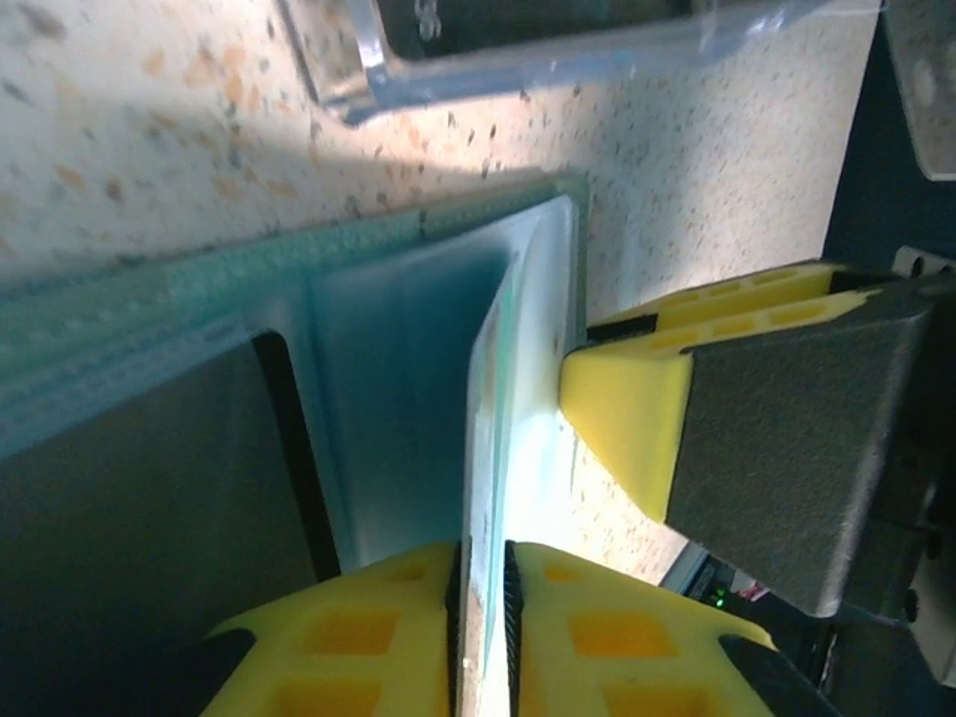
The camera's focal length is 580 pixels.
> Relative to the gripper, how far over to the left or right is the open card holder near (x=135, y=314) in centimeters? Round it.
left by 4 cm
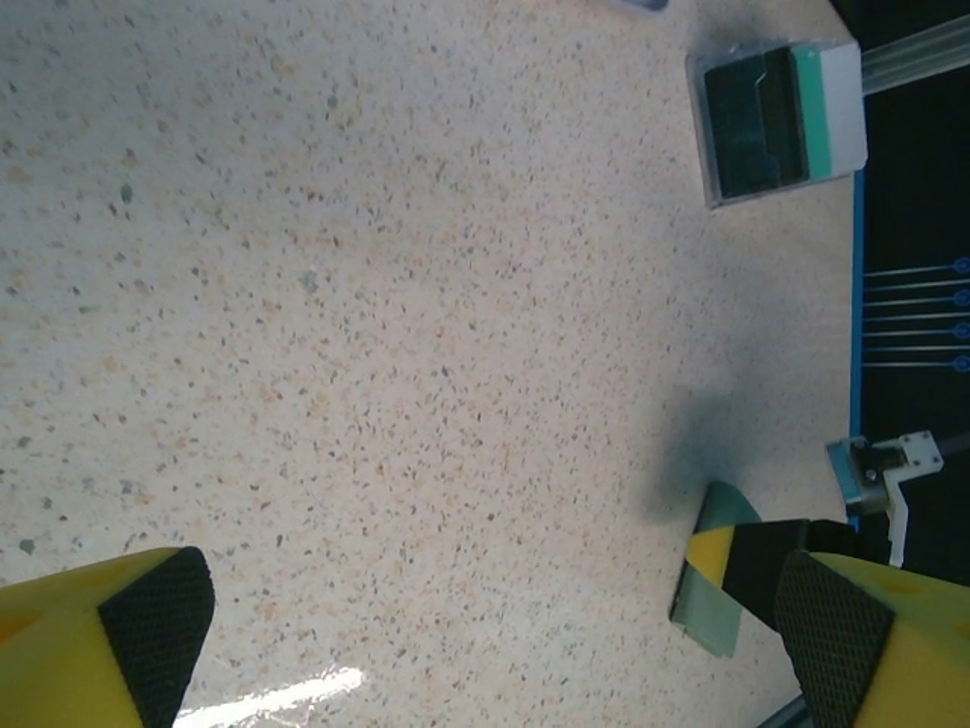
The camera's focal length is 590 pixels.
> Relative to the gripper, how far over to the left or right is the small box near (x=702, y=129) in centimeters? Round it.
right by 15 cm
